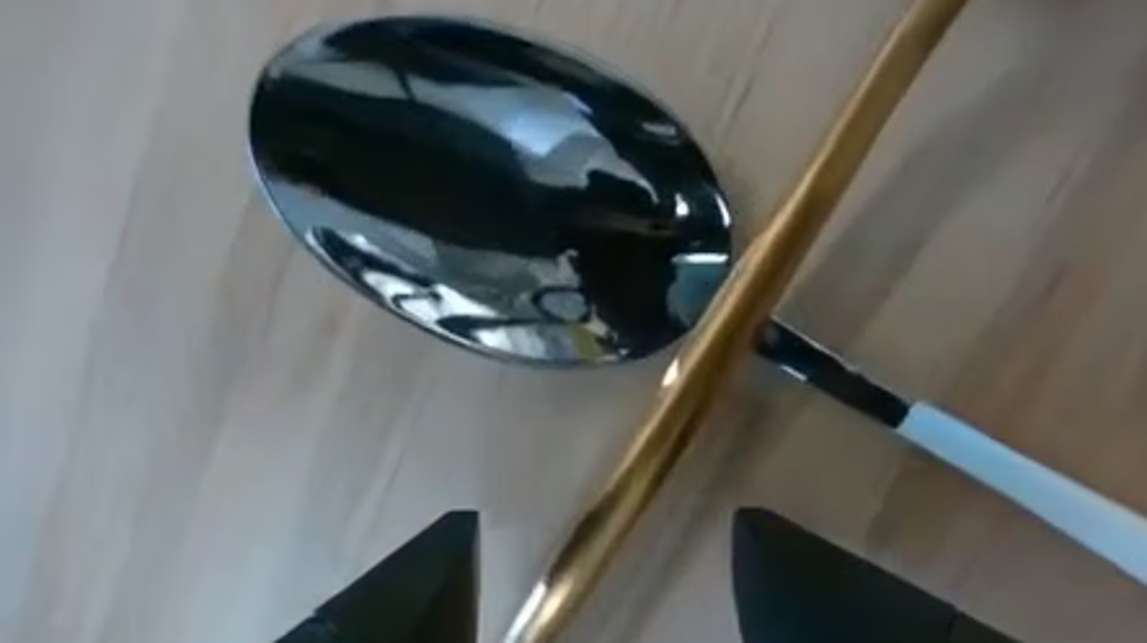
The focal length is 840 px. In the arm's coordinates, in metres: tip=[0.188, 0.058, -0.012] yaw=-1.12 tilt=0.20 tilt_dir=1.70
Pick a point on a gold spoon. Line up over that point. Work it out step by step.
Gold spoon: at (701, 398)
Spot straight below the gripper: (615, 547)
Error right in the image ≈ 0.010 m
Error up in the image ≈ 0.022 m
Image right, in the arm's axes = (cos(yaw), sin(yaw)) = (cos(-1.12), sin(-1.12)) = (0.436, -0.900)
Image up, in the arm's axes = (-sin(yaw), cos(yaw)) = (0.900, 0.436)
Move = error right × image right + error up × image up = 0.010 × (0.436, -0.900) + 0.022 × (0.900, 0.436) = (0.024, 0.001) m
New position = tip + move = (0.188, 0.058) + (0.024, 0.001) = (0.212, 0.059) m
Length of the move = √(0.024² + 0.001²) = 0.024 m
Lined up before the move (within 0.02 m)? 0.024 ≥ 0.02, so no
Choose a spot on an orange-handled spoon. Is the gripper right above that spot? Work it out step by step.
Orange-handled spoon: at (479, 192)
Spot straight below the gripper: (615, 547)
Error right in the image ≈ -0.014 m
Error up in the image ≈ 0.047 m
Image right, in the arm's axes = (cos(yaw), sin(yaw)) = (cos(-1.12), sin(-1.12)) = (0.436, -0.900)
Image up, in the arm's axes = (-sin(yaw), cos(yaw)) = (0.900, 0.436)
Move = error right × image right + error up × image up = -0.014 × (0.436, -0.900) + 0.047 × (0.900, 0.436) = (0.036, 0.033) m
New position = tip + move = (0.188, 0.058) + (0.036, 0.033) = (0.224, 0.091) m
Length of the move = √(0.036² + 0.033²) = 0.049 m
Lined up (within 0.02 m)? 0.049 ≥ 0.02, so no
